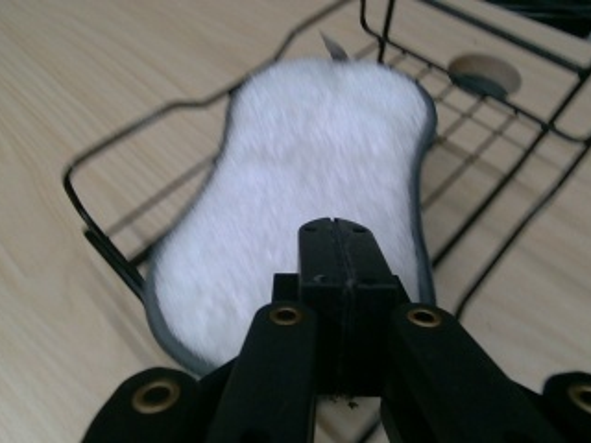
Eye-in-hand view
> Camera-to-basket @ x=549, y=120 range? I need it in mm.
200
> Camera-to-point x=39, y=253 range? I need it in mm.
200
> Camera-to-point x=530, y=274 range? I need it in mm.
194
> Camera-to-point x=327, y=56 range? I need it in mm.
282
